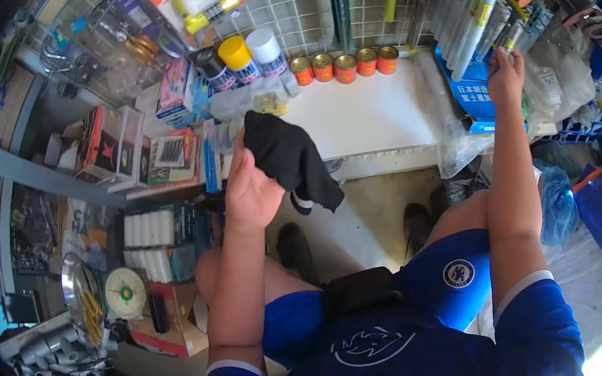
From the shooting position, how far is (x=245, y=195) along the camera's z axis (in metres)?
0.305

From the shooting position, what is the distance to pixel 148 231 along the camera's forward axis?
0.560 metres

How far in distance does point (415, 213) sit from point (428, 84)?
0.465 m

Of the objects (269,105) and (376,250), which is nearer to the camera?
(269,105)

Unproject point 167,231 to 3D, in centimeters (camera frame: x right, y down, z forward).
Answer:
(-36.9, 11.5, 56.7)

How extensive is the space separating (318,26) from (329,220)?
2.300 feet

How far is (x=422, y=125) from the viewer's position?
52.8 cm

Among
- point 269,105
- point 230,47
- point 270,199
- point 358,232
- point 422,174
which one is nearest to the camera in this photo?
point 270,199

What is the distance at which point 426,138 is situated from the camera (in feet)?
1.712

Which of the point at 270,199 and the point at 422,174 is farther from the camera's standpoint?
the point at 422,174

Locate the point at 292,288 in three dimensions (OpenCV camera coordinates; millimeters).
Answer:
(-22, 212, 473)

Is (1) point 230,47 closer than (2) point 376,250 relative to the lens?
Yes

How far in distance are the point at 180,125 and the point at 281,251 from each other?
0.563 metres

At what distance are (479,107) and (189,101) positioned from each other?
2.411 ft

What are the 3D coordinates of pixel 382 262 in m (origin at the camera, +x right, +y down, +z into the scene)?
(0.300, 0.279, 0.818)

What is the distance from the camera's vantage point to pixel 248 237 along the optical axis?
12.98 inches

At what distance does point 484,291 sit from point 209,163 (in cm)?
71.4

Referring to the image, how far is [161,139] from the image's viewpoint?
2.000 feet

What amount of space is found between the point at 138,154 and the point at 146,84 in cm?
21.6

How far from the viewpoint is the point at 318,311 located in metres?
0.443

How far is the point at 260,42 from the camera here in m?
0.437

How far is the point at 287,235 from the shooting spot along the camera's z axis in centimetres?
90.8

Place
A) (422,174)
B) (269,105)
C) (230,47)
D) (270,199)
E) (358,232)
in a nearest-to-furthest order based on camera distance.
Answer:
1. (270,199)
2. (230,47)
3. (269,105)
4. (422,174)
5. (358,232)
